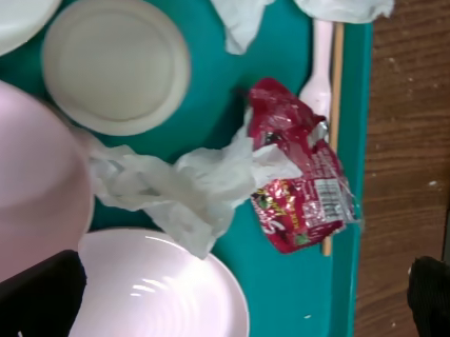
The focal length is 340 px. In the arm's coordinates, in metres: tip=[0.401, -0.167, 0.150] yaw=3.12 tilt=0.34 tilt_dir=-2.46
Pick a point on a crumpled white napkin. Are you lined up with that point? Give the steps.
Crumpled white napkin: pixel (186, 192)
Spot straight below the gripper: (193, 157)
Error right in the image ≈ -0.005 m
Error up in the image ≈ -0.022 m
Image right, in the arm's axes = (cos(yaw), sin(yaw)) = (cos(3.12), sin(3.12)) = (-1.000, 0.022)
Image up, in the arm's axes = (-sin(yaw), cos(yaw)) = (-0.022, -1.000)
Move = error right × image right + error up × image up = -0.005 × (-1.000, 0.022) + (-0.022) × (-0.022, -1.000) = (0.005, 0.022) m
Goal = tip + move = (0.401, -0.167) + (0.005, 0.022) = (0.406, -0.145) m
Length of the move = √(0.005² + 0.022²) = 0.023 m
Lined up (within 0.02 m)? 0.023 ≥ 0.02, so no
